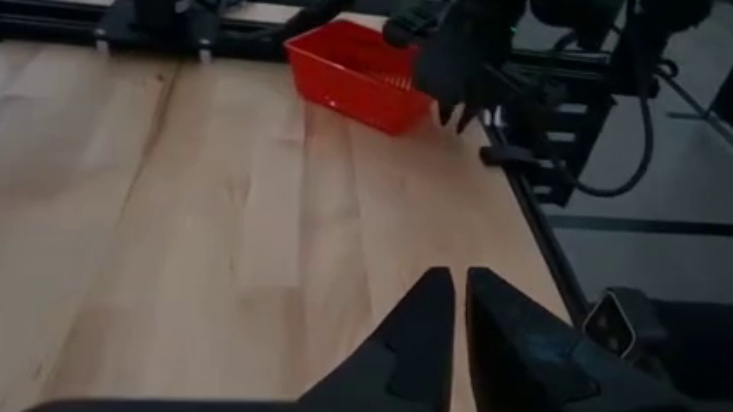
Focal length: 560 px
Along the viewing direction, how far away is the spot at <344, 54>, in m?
Around 0.650 m.

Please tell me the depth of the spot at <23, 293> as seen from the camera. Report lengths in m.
Around 0.373 m.

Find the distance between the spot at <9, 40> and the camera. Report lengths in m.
Around 0.629 m.

